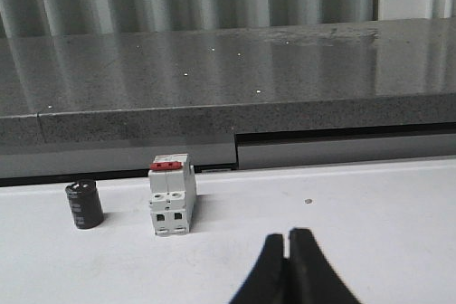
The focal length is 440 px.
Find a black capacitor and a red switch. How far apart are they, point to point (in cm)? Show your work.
Black capacitor: pixel (84, 204), depth ≈ 46.9 cm
Red switch: pixel (166, 166), depth ≈ 45.2 cm
Gap in the image plane ≈ 9.9 cm
Depth gap = 46.9 - 45.2 = 1.7 cm
Total distance = √(gap in the image plane² + depth gap²) = √(9.9² + 1.7²) = 10.0 cm
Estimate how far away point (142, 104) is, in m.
0.557
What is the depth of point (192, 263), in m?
0.422
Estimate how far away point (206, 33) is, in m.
1.020
